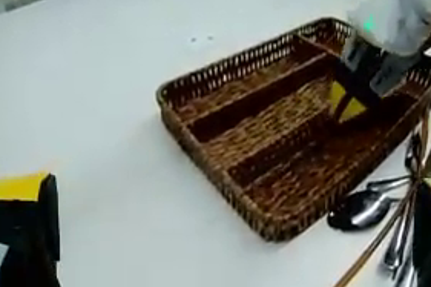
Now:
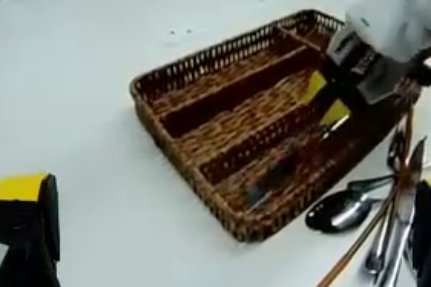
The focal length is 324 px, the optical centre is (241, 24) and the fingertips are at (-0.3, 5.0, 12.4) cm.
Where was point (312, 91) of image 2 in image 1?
[334, 97]
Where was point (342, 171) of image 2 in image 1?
[364, 172]
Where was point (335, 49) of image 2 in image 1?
[349, 54]
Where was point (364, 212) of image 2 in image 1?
[383, 211]
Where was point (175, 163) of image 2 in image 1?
[202, 167]
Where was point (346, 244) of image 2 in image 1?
[366, 241]
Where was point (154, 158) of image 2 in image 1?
[181, 163]
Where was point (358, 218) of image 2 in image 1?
[377, 217]
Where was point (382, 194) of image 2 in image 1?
[400, 193]
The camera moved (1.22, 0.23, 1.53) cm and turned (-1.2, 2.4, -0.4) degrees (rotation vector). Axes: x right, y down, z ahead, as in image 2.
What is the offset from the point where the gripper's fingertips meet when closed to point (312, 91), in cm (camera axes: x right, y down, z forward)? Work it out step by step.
Same point in image 1: (334, 97)
Lens distortion: small
With the camera's turn undone = (334, 97) rotated by (1.2, -2.4, 0.4) degrees = (319, 90)
Shift in x = 319 - 312 = 7 px, too small to triangulate
Depth by eye ≈ 35.9 cm
Right of the camera ≈ 8.0 cm
Down from the camera ≈ 7.6 cm
From the fingertips = (right, down, depth) - fingertips = (8.0, 7.6, 35.9) - (-0.3, 5.0, 12.4) = (8.3, 2.6, 23.5) cm
Between the fingers? no
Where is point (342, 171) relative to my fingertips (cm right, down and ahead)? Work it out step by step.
Same point in image 1: (364, 172)
Lens distortion: too large to triangulate
Depth by eye ≈ 30.5 cm
Right of the camera ≈ 10.6 cm
Down from the camera ≈ 15.4 cm
From the fingertips = (right, down, depth) - fingertips = (10.6, 15.4, 30.5) - (-0.3, 5.0, 12.4) = (10.9, 10.4, 18.1) cm
Between the fingers? no
